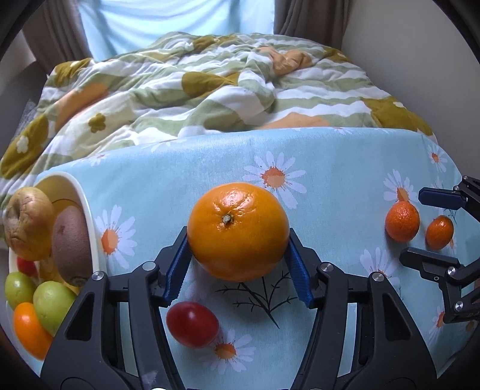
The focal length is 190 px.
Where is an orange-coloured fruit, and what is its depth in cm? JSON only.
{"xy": [237, 228], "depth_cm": 8.4}
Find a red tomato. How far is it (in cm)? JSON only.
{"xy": [192, 324], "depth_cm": 8.0}
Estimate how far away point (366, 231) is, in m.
0.13
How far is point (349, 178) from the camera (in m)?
0.15
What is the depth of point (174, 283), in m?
0.07
